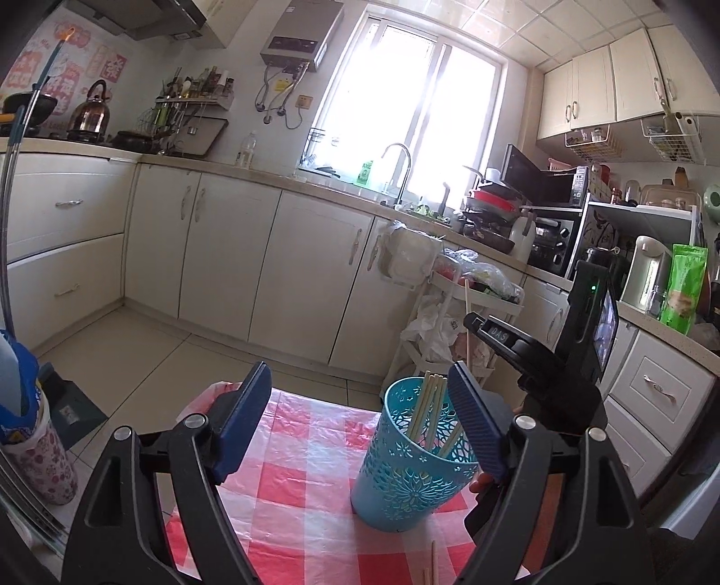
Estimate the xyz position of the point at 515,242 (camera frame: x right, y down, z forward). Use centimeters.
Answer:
(79.1, -25.0, 122.0)

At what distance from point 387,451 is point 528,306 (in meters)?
1.10

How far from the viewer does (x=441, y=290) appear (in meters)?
0.91

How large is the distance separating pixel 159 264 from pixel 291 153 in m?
0.93

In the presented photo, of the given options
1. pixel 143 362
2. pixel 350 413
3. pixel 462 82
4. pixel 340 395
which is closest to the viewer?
pixel 350 413

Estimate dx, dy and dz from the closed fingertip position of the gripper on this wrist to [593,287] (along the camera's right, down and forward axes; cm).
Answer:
(16.0, -3.8, 0.7)

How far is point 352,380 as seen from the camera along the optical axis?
1265mm

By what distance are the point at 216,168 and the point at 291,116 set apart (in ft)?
2.26

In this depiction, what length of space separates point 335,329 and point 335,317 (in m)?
0.05

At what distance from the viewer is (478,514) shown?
0.432 feet

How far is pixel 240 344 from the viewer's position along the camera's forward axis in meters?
1.16

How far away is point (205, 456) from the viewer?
61 millimetres

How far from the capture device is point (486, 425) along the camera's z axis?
77mm

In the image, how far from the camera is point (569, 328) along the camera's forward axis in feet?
0.47

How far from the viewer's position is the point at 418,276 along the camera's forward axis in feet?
3.16

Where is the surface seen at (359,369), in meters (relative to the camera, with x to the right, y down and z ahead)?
(0.008, 0.343, 1.210)

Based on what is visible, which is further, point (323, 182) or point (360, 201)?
point (323, 182)

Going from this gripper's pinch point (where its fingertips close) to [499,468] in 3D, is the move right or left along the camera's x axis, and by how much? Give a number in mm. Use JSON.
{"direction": "right", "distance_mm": 42}

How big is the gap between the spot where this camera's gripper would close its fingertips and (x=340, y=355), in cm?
108.6

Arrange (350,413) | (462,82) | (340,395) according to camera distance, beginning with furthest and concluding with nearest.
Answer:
(462,82) > (340,395) > (350,413)

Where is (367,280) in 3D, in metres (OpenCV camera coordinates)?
(0.038, -0.047, 1.089)

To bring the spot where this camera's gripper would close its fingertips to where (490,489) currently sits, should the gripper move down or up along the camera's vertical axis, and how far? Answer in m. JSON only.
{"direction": "down", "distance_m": 0.101}

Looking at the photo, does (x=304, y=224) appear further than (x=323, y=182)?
No

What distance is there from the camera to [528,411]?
0.447ft

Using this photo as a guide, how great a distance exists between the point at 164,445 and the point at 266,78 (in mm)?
1820

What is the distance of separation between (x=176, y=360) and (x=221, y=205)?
2.143 feet
